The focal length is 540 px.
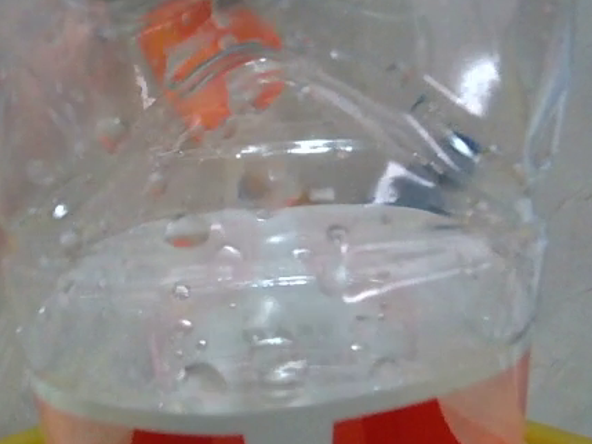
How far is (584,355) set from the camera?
1.271 ft

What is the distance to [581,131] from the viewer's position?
1.493ft

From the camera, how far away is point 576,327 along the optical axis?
1.290 ft

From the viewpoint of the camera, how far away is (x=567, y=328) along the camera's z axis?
0.391m

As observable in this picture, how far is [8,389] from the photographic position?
278 millimetres

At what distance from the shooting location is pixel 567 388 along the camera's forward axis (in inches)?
14.78

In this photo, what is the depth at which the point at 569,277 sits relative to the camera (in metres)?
0.405

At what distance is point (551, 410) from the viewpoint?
0.365m

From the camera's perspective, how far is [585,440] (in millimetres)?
78
